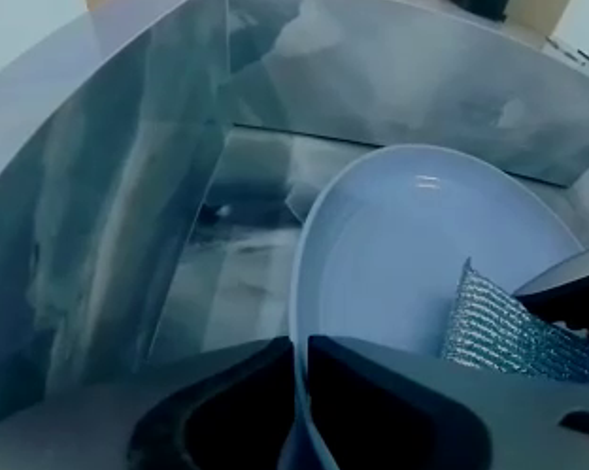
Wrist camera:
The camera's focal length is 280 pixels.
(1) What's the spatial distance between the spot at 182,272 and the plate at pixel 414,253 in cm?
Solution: 14.4 centimetres
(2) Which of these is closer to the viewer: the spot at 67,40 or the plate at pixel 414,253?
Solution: The closer one is the spot at 67,40.
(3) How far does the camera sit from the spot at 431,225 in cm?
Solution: That's 18.6 centimetres.
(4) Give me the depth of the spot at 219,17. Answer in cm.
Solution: Close to 15.0 centimetres.
